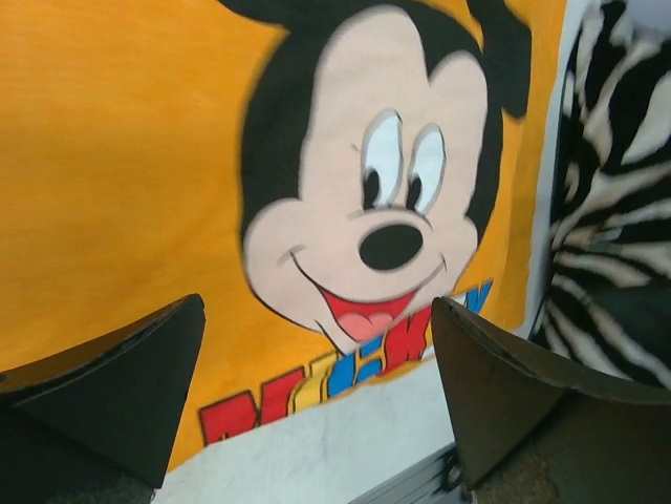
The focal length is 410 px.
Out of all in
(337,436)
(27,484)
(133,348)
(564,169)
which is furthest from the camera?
(564,169)

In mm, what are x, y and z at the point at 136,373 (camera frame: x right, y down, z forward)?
(-47, 28, 99)

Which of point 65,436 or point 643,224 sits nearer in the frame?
point 65,436

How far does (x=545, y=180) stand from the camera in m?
0.641

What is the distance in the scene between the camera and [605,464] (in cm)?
5.7

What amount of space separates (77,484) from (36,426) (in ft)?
0.064

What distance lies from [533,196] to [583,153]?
0.108 meters

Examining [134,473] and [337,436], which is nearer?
[134,473]

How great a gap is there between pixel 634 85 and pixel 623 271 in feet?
0.856

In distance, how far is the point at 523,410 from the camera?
78 mm

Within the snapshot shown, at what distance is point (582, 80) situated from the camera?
0.610m

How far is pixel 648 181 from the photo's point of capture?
0.565 metres

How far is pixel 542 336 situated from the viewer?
0.701 meters

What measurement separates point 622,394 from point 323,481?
0.468m

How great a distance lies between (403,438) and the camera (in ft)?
1.791

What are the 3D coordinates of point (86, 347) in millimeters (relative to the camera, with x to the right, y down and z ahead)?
(-58, 21, 96)

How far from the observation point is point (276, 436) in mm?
410
